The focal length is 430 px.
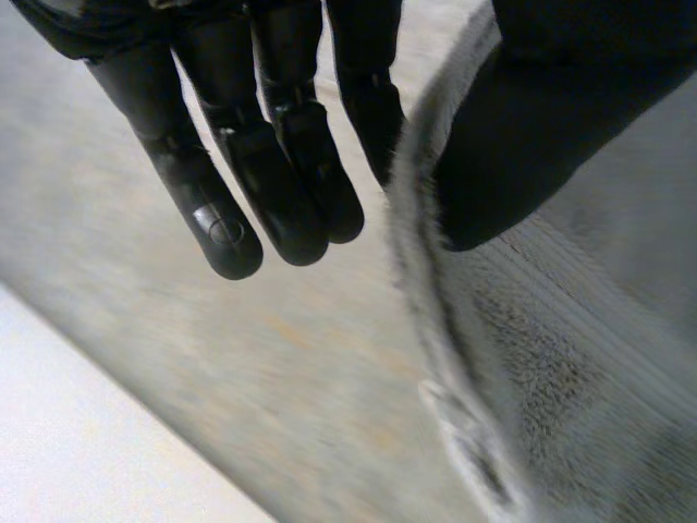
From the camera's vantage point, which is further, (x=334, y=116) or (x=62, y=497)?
(x=334, y=116)

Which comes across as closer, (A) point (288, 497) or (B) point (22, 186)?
(A) point (288, 497)

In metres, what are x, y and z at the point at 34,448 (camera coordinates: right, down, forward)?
(-0.370, 0.215, 0.498)

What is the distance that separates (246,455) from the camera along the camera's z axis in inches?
23.66

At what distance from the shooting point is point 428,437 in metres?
0.536

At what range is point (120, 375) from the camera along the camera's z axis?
2.229ft

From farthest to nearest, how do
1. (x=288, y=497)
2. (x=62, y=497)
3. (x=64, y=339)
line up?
(x=64, y=339), (x=288, y=497), (x=62, y=497)

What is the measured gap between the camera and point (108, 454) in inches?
21.03

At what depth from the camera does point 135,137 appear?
0.744 meters

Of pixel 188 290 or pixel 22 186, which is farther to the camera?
pixel 22 186

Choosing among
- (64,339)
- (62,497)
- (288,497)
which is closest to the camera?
(62,497)

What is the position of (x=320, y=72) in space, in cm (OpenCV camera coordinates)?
(-4.5, -30.0, 66.3)

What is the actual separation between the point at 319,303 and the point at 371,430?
0.603ft

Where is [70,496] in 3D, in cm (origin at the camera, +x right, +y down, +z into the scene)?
(-30.6, 25.3, 46.4)

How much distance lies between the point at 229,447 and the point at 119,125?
58.5 cm

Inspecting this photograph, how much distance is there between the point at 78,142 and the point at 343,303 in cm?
59.6

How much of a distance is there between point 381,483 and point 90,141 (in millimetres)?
757

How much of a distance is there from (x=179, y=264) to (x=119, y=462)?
291 millimetres

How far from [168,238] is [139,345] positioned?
178 mm

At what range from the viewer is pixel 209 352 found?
0.642 meters

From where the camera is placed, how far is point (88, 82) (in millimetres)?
801

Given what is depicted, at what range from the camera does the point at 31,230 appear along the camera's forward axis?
0.782m

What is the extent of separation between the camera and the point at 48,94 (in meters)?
0.824
